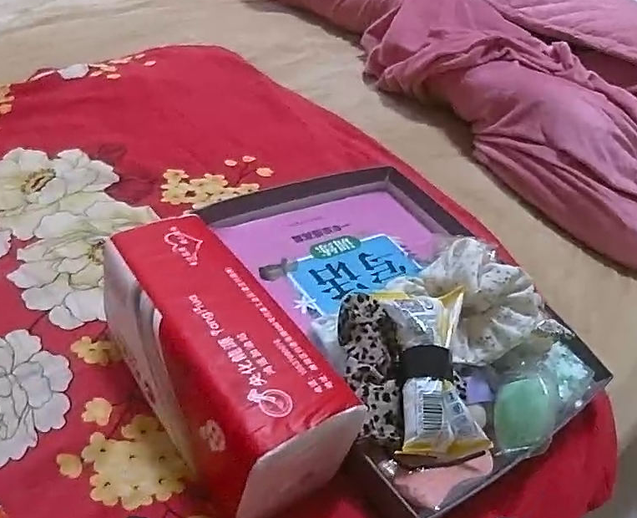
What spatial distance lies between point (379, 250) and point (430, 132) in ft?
1.034

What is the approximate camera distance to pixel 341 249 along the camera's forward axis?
0.461 meters

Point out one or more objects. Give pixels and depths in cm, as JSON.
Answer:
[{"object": "red tissue pack", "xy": [229, 368], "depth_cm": 24.6}]

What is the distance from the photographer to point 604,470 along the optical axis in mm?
356

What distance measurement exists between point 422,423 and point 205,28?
89.1 cm

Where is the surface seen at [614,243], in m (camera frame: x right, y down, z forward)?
(0.351, -0.037, 0.549)

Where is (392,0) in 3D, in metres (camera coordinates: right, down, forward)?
(0.129, -0.485, 0.861)

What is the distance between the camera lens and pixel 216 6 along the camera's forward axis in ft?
3.474

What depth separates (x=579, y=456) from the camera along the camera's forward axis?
0.347 meters

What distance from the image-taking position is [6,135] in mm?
533

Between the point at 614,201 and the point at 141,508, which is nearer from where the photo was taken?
the point at 141,508

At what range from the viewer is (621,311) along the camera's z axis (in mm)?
502

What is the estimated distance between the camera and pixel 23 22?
938 millimetres

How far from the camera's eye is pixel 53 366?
0.317 metres

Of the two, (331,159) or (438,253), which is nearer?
(438,253)

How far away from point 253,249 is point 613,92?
551mm

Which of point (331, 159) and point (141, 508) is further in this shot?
point (331, 159)

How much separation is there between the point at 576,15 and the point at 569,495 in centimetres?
82.5
